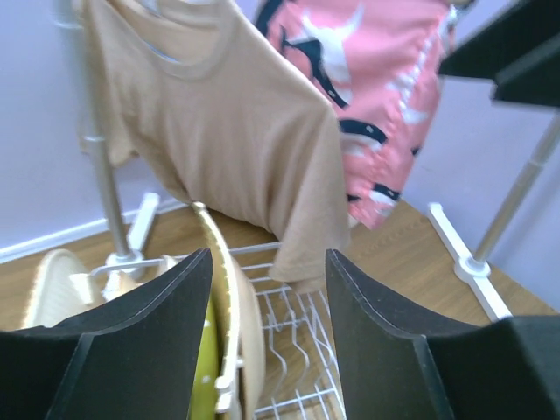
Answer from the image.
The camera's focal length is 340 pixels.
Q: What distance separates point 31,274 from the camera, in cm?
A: 56.1 cm
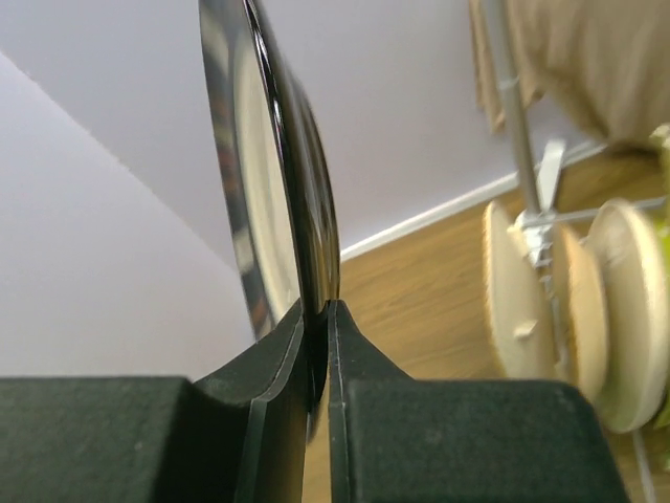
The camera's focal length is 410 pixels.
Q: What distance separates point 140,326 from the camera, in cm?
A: 55.3 cm
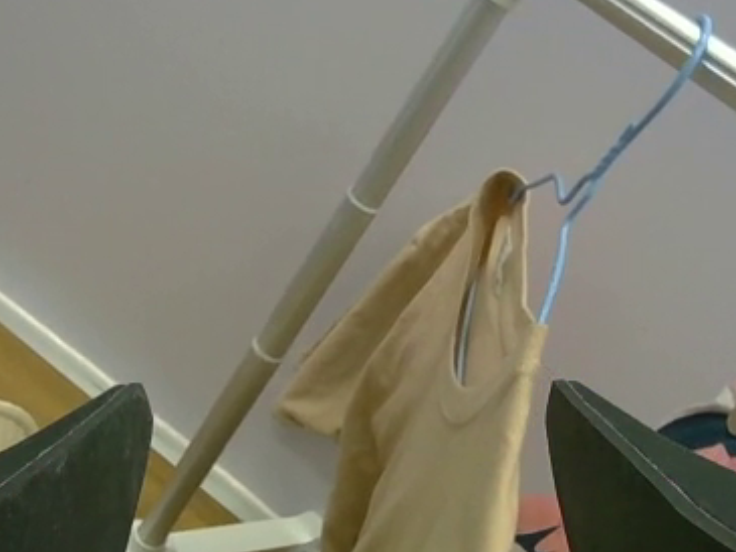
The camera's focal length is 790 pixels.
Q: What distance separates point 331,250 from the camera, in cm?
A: 47.5 cm
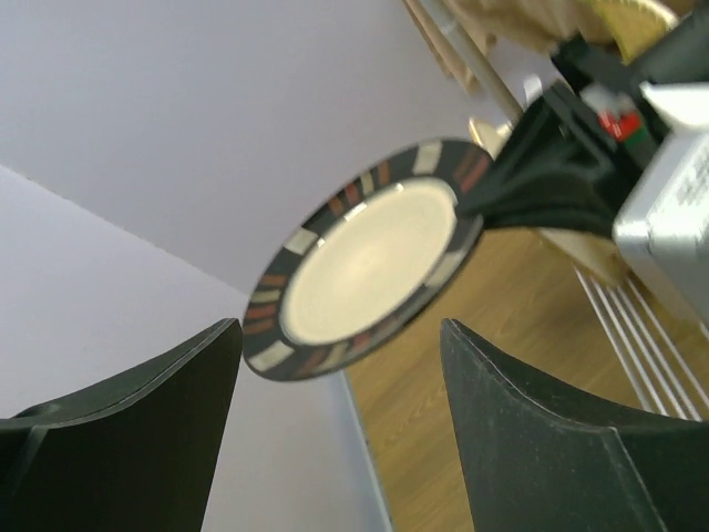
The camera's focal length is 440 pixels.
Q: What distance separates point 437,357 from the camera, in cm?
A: 63.1 cm
